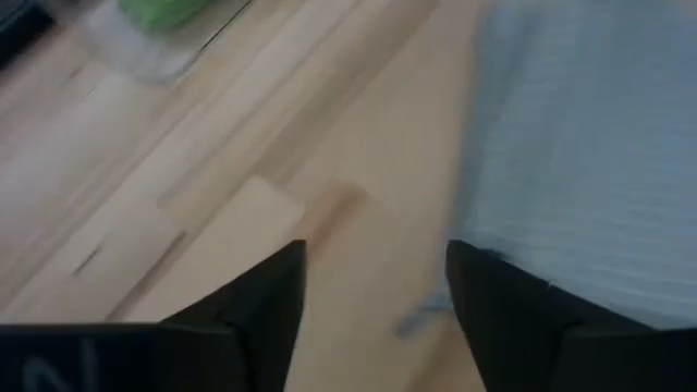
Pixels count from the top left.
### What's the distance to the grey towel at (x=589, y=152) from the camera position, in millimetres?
180

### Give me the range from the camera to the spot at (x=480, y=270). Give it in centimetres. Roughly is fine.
8

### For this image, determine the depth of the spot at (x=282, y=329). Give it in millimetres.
80

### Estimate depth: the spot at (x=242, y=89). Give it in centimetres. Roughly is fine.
23

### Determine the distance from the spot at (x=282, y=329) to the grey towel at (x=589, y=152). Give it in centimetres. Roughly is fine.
18

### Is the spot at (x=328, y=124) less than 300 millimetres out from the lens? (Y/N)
Y.

